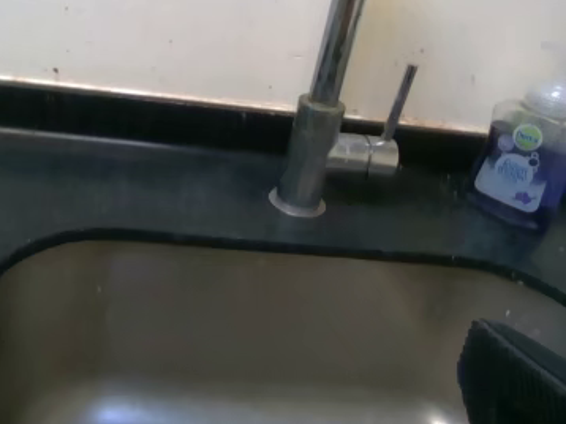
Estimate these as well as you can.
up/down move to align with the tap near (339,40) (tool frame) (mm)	down by 27
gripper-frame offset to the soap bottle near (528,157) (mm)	right by 260, down by 130, forward by 312
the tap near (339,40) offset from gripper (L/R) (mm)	right by 86
